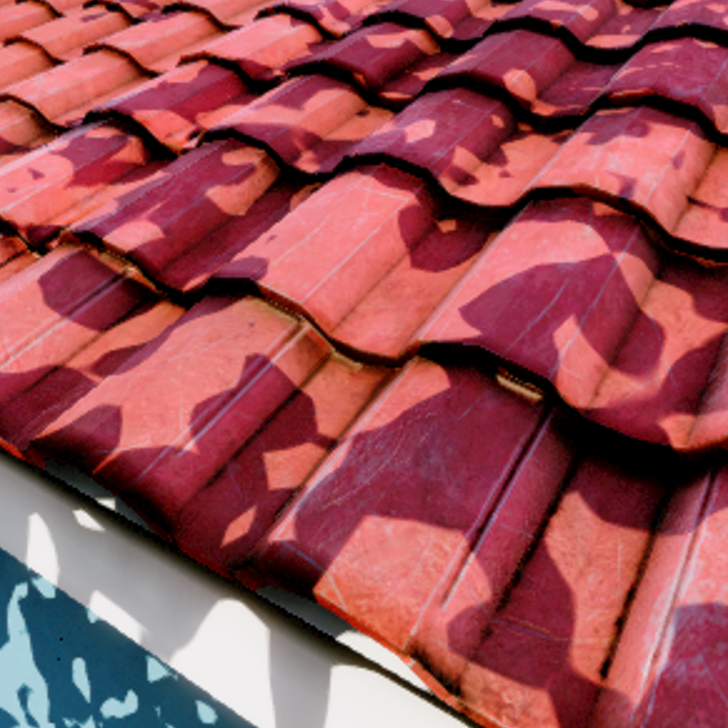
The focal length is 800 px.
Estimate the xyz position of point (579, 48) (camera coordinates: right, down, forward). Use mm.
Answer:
(700, -1031, 2522)

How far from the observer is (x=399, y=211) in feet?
6.08

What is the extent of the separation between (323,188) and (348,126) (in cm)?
48

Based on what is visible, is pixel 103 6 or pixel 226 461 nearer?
pixel 226 461

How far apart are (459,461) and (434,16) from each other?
2025 millimetres

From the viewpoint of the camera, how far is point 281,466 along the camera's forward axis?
144cm

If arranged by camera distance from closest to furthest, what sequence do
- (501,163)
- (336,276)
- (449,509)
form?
(449,509) < (336,276) < (501,163)

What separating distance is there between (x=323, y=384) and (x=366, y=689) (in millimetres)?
535

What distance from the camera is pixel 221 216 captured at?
2.02 meters

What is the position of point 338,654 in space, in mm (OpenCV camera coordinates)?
(-43, 394, 1254)

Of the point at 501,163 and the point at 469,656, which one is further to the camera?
the point at 501,163

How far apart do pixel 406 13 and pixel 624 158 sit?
1.28m

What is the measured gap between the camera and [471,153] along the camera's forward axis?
2046mm

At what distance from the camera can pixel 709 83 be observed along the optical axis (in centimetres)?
208

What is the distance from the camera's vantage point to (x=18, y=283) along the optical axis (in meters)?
1.79

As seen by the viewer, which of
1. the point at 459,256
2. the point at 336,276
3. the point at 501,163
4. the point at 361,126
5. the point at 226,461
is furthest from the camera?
the point at 361,126

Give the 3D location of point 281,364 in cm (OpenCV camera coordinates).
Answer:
(-16, -1, 156)

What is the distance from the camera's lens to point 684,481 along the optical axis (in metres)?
1.31

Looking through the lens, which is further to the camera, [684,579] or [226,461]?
[226,461]

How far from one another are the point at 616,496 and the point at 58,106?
2.28m

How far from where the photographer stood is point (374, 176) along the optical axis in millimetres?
1937

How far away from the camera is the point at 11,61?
3067mm

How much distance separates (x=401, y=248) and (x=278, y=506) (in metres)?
0.71
